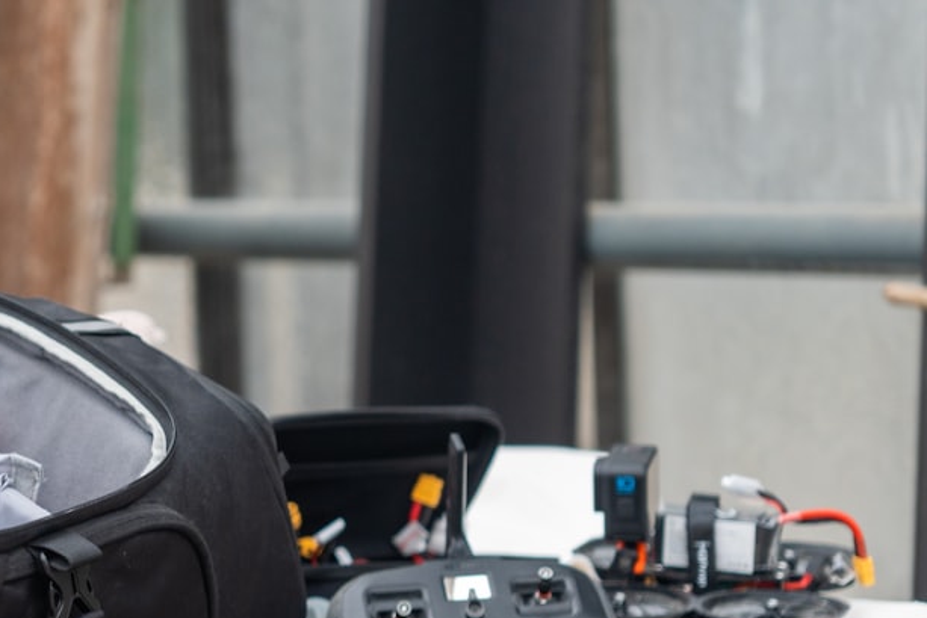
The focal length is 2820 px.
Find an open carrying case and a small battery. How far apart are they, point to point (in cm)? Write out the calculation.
Open carrying case: at (377, 484), depth ≈ 184.8 cm
Small battery: at (722, 549), depth ≈ 182.8 cm
Offset across the image ≈ 22.6 cm
Depth offset = 184.8 - 182.8 = 2.0 cm
Distance = √(offset across the image² + depth offset²) = √(22.6² + 2.0²) = 22.7 cm
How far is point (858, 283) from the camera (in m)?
2.491
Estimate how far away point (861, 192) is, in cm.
248.9
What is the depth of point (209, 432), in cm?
156.2
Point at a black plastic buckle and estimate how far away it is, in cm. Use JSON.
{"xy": [70, 591], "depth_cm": 140.8}
